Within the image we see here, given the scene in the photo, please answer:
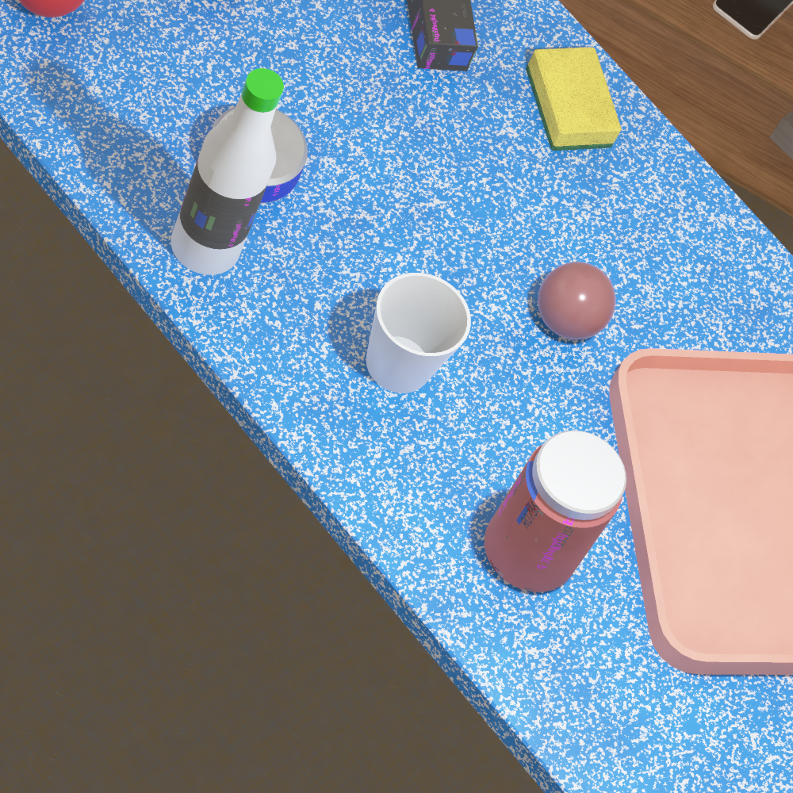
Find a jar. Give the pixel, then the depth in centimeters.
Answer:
(555, 511), 212.2 centimeters

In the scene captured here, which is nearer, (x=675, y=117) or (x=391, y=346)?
(x=391, y=346)

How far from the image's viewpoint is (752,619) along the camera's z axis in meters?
2.265

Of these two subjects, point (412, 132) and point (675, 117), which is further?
point (675, 117)

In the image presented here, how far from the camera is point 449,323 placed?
227.4 centimetres

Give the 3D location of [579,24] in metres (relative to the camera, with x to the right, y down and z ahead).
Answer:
(0.170, -0.346, 2.546)

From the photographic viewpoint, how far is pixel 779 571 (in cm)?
229.6

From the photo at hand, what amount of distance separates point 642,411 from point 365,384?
24.4 centimetres

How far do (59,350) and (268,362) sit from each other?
1.105 metres

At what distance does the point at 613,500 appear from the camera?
2122 mm

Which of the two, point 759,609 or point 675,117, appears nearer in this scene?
point 759,609

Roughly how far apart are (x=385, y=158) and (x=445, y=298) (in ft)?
0.651

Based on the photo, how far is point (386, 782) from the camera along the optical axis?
3.159 m

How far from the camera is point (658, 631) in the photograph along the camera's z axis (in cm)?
221.9

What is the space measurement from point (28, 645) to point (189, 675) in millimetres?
189

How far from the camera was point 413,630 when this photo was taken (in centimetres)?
220.7

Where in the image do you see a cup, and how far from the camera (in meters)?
[415,331], 2.306 meters

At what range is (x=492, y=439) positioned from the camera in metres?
2.291

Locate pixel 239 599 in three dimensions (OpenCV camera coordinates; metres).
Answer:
(-0.185, 0.240, 3.228)
